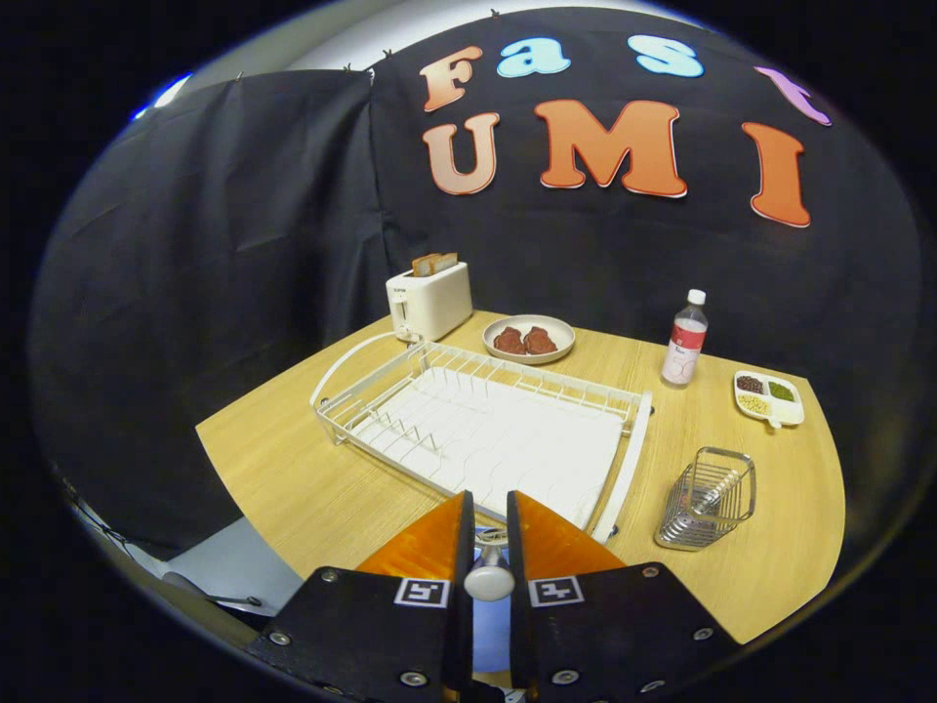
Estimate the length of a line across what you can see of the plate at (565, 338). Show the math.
Physical size ≈ 19.3 cm
Edge pixels: (482, 340), (575, 340)
Size in the image = 575 − 482 = 93 px
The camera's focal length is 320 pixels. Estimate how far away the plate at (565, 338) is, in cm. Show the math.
Distance = focal length × physical size ÷ size in the image = 320 × 19.3 ÷ 93 = 66.4 cm
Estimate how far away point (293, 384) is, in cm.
55.1
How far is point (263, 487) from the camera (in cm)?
32.7
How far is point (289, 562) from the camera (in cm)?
23.4
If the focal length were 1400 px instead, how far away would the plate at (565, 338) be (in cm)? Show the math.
Distance = focal length × physical size ÷ size in the image = 1400 × 19.3 ÷ 93 = 290.5 cm
